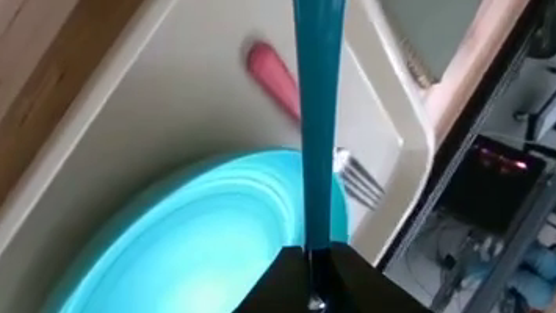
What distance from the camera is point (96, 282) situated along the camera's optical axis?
241 mm

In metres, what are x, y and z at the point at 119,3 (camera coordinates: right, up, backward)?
(-0.066, 0.064, -0.213)

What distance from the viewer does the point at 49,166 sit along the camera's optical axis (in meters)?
0.196

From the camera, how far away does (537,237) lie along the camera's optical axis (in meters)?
2.734

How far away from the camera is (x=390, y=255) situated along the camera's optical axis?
1.695 ft

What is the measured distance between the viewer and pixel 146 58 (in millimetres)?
231

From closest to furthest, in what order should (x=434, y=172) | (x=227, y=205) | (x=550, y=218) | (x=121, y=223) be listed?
1. (x=121, y=223)
2. (x=227, y=205)
3. (x=434, y=172)
4. (x=550, y=218)

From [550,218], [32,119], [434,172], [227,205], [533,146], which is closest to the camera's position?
[32,119]

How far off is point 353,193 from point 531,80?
3259 mm

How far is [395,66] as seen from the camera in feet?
1.154

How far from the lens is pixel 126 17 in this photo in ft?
0.698

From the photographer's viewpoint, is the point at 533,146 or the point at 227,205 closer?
the point at 227,205

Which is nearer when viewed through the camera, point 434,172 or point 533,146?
point 434,172

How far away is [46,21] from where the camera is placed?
0.194 metres

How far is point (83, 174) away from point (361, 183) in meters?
0.248

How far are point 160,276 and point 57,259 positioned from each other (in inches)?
2.31

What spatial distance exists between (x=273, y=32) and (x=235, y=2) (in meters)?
0.034

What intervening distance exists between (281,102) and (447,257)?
2912mm

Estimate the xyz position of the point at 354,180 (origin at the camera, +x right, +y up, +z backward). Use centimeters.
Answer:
(6.2, -2.0, -40.8)

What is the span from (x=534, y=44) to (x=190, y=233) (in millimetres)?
482

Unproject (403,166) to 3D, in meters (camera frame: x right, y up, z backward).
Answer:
(0.115, -0.010, -0.466)

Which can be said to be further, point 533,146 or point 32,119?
point 533,146

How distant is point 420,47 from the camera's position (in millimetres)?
400
